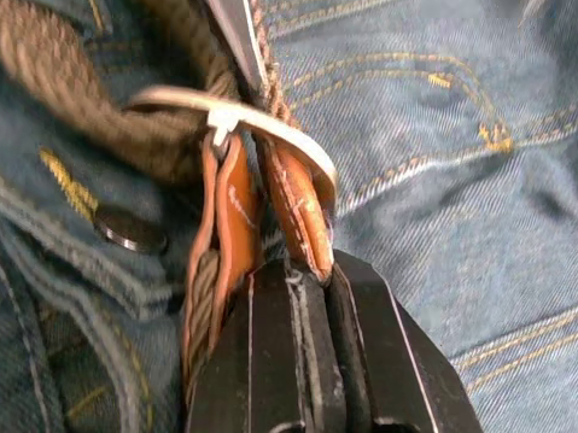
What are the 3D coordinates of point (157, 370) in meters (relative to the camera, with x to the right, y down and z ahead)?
(-0.021, 0.024, 0.073)

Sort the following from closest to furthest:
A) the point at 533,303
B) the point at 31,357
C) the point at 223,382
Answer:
the point at 223,382
the point at 31,357
the point at 533,303

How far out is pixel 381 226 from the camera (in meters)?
0.105

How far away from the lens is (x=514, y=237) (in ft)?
0.384

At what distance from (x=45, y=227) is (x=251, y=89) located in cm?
4.3

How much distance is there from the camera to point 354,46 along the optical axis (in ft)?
0.407

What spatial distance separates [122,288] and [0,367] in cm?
2.8

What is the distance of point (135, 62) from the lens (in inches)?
4.56

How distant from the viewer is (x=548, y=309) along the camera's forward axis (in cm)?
11.4

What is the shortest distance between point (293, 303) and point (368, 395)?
0.018 metres

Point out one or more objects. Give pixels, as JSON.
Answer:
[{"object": "brown braided belt", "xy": [44, 50]}]

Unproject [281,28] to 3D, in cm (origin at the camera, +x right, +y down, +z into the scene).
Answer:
(-0.2, -4.9, 12.5)

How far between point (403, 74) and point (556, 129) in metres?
0.048

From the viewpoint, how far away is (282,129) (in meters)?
0.082

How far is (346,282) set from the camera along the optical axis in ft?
0.243

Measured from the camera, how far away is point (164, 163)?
0.289 feet

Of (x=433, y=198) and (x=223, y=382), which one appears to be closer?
(x=223, y=382)

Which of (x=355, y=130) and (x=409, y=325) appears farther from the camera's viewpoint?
(x=355, y=130)
